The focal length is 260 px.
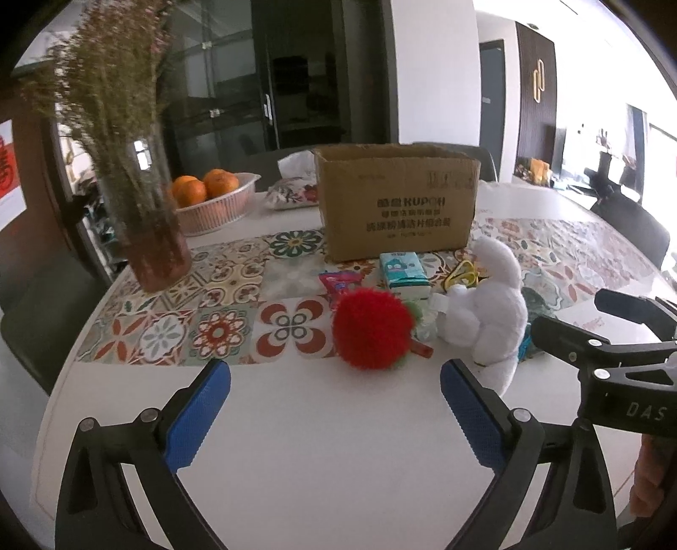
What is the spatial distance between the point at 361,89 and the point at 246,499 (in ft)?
6.200

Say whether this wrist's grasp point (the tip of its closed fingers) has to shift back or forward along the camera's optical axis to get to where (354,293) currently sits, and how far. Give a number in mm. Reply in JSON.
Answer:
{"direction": "forward", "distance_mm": 109}

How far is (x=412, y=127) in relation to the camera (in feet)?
4.310

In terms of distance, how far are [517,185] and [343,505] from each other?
1.044m

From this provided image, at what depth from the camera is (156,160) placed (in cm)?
30.2

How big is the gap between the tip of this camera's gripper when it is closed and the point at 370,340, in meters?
0.095

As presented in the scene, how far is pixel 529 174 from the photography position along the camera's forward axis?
6.608 ft

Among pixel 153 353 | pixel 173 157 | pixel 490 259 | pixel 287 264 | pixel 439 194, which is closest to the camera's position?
pixel 490 259

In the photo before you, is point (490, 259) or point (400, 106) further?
point (400, 106)

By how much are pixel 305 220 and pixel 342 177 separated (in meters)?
0.232

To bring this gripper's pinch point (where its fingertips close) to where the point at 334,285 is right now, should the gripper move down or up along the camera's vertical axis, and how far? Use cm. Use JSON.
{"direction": "up", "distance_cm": 3.7}

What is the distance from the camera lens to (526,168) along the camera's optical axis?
2.084m

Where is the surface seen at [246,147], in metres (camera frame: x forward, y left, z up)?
(1.398, 0.561, 0.887)

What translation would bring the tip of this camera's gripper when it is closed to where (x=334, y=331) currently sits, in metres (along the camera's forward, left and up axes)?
(0.104, 0.001, -0.005)

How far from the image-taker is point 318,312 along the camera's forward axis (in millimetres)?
314

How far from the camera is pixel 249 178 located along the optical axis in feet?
2.054

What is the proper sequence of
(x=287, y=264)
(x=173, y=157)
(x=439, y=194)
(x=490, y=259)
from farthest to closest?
1. (x=173, y=157)
2. (x=287, y=264)
3. (x=439, y=194)
4. (x=490, y=259)

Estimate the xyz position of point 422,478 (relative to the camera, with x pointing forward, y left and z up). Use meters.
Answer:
(0.157, -0.068, -0.151)

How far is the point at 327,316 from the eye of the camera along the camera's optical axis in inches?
12.10

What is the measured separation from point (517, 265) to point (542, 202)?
69.8 centimetres

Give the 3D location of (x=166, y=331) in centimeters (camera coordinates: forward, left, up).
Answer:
(30.0, 23.3, -6.0)

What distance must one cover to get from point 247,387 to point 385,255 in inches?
9.42

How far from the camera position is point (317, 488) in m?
0.159

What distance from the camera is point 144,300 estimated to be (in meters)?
0.358

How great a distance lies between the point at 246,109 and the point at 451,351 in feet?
5.442

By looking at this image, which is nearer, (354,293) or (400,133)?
(354,293)

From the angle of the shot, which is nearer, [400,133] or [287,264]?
[287,264]
